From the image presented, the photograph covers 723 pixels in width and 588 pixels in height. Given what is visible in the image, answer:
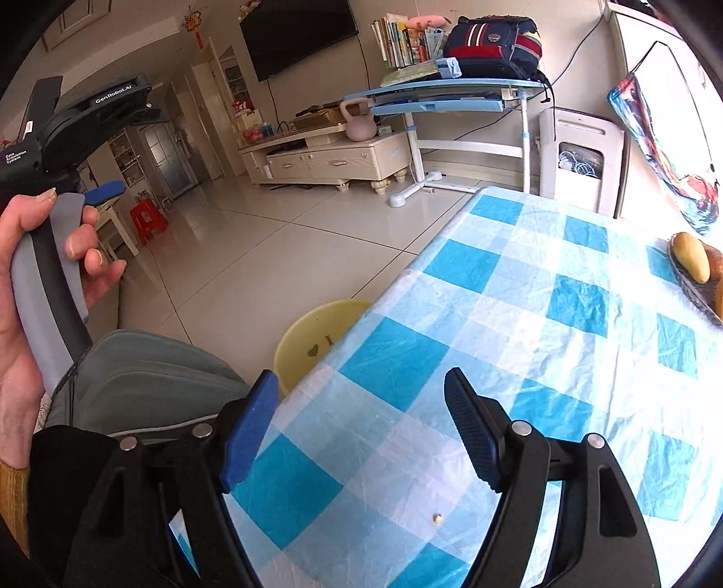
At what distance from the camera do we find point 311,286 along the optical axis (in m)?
1.005

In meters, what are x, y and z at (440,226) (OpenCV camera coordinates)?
(0.326, -0.319, 1.089)

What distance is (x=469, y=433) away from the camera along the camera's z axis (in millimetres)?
82

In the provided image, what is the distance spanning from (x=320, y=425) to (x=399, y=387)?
2.21 inches

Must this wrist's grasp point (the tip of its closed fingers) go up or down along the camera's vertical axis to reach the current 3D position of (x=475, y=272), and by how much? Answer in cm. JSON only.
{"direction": "up", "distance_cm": 6.4}

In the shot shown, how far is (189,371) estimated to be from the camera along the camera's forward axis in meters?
0.437

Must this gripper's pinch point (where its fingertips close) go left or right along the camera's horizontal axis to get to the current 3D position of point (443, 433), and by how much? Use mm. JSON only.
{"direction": "right", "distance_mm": 45}

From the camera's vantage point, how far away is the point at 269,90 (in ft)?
6.024

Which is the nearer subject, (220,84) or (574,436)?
(574,436)

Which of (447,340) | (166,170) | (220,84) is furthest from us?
(166,170)

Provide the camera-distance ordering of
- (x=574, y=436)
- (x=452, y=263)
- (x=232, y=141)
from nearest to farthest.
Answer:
1. (x=574, y=436)
2. (x=452, y=263)
3. (x=232, y=141)

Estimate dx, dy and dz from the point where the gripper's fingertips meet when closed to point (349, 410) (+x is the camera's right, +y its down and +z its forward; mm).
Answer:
(-9, 31, 36)

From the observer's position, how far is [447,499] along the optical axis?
0.113m

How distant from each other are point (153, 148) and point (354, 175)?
15.335 ft

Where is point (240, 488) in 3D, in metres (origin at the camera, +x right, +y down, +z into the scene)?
(-0.077, 0.117, 0.135)

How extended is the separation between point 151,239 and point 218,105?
2079 millimetres

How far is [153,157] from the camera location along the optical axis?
3.412m

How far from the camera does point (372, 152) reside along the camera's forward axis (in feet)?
4.070

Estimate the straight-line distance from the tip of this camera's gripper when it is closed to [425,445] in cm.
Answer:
5.6

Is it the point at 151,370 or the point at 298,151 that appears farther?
the point at 298,151

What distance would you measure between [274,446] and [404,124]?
4.963ft

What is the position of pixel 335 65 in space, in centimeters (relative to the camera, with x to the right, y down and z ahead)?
(-17.6, -157.2, 132.6)

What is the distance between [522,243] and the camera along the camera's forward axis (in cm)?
23.7

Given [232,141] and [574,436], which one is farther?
[232,141]

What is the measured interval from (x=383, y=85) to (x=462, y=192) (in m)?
0.669

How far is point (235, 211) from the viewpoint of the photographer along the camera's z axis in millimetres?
2018

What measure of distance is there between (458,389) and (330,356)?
119mm
